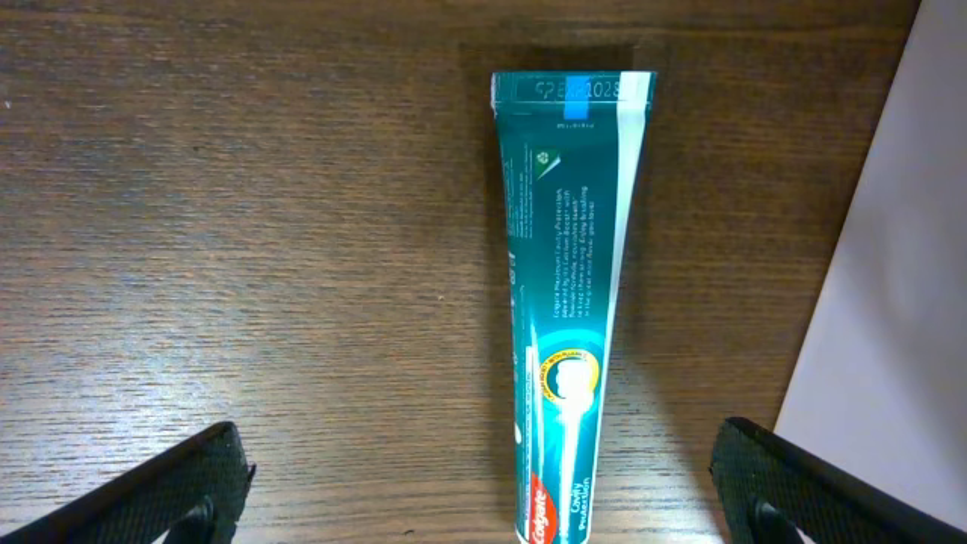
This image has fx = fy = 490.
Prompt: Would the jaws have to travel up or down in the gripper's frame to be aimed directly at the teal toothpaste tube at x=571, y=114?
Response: up

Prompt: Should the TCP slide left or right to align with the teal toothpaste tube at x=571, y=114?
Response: right

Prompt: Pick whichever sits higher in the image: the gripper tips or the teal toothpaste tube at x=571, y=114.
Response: the teal toothpaste tube at x=571, y=114

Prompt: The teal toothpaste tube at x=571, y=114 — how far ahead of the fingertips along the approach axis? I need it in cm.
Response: 3.9 centimetres

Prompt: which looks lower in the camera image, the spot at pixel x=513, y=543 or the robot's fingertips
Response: the spot at pixel x=513, y=543

